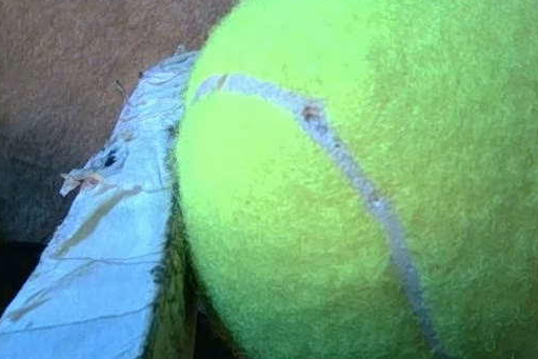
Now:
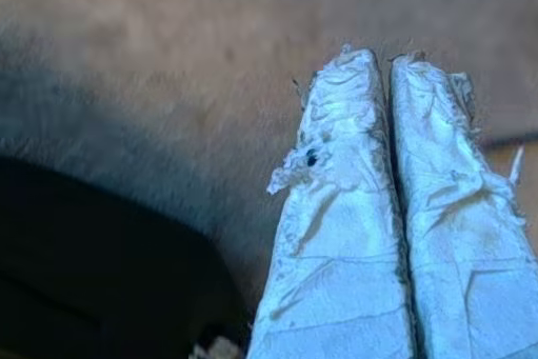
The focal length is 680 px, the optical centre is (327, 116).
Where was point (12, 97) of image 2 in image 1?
[40, 186]
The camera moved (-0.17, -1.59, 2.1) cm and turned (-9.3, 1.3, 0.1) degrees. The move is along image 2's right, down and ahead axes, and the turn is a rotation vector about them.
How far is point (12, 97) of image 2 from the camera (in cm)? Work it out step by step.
Match in image 1: (40, 186)
Lens distortion: small
Without the rotation = (40, 186) rotated by (9.3, -1.3, -0.1) degrees = (23, 76)
Parallax in y = 76 - 97 = -21 px
Pixels from centre = 76 - 116 = -40 px
Depth = (focal length × move down - pixels from centre × move ahead) / parallax = (680 × (-1.59) - (-40) × 2.1) / (-21) = (-1081.2 - (-84)) / (-21) = -997.2 / (-21) = 47.5 cm
